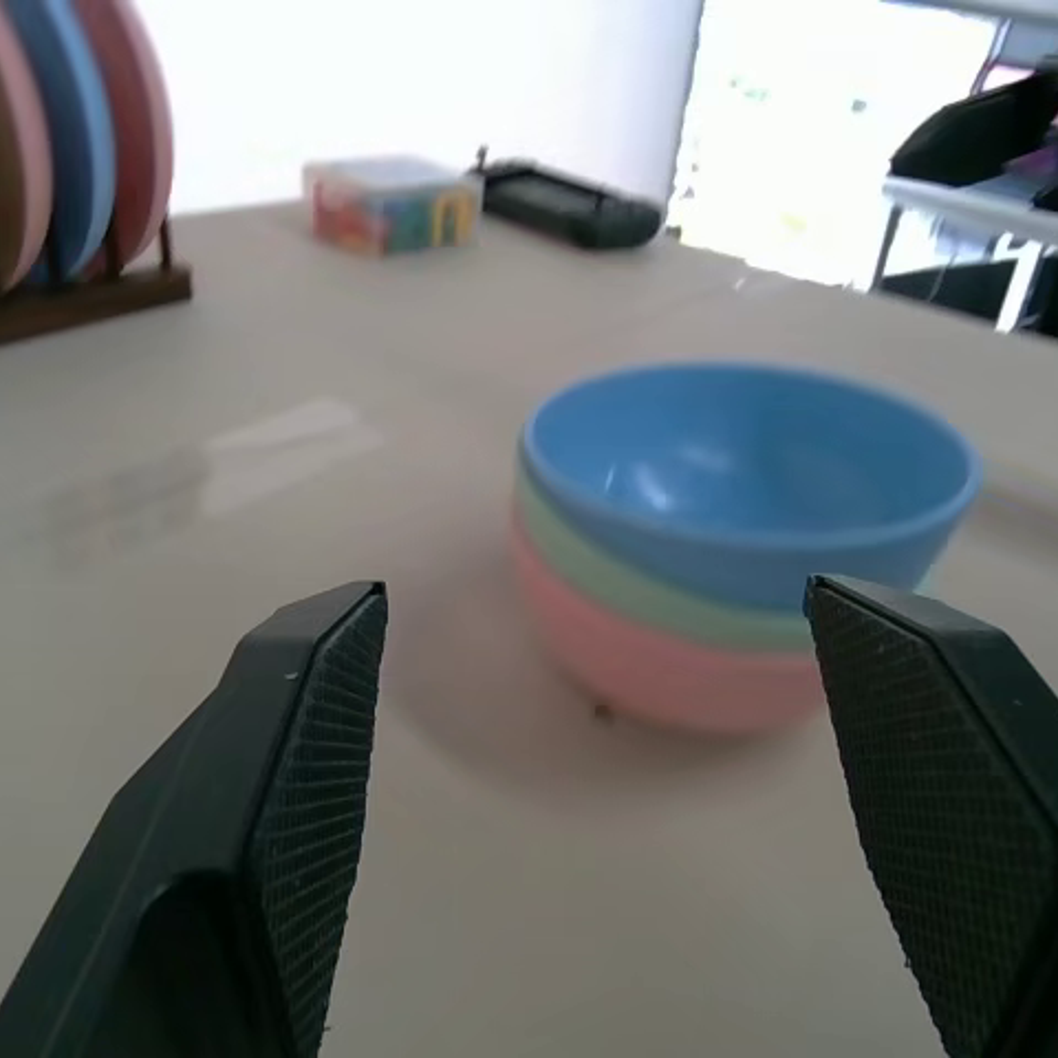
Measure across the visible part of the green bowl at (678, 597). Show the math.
Physical size ≈ 8.4 cm
Endpoints: (516, 511), (780, 652)
Size in the image = √((780 − 516)² + (652 − 511)²) = 299 px
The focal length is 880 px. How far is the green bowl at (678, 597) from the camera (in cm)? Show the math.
Depth = focal length × physical size / size in the image = 880 × 8.4 / 299 = 24.7 cm
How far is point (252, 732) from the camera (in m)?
0.068
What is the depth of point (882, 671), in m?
0.084
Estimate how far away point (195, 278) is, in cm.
62.6
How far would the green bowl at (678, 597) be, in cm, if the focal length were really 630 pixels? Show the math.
Depth = focal length × physical size / size in the image = 630 × 8.4 / 299 = 17.7 cm
